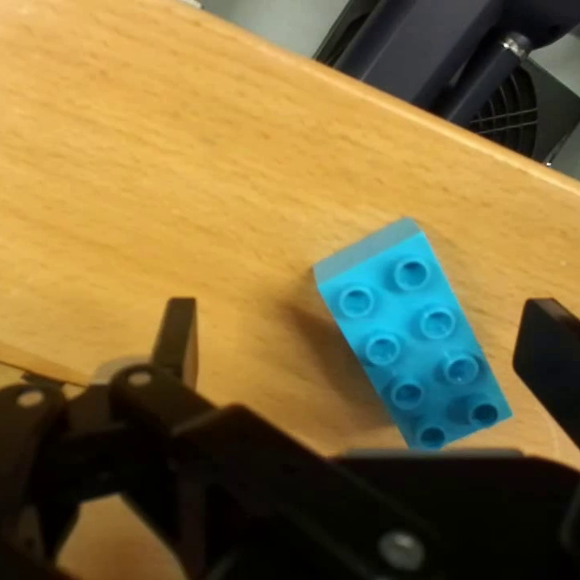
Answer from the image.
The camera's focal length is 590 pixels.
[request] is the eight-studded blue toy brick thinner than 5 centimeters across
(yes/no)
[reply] yes
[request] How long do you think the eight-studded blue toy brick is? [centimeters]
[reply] 6.5
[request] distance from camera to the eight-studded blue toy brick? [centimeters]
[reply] 16.3
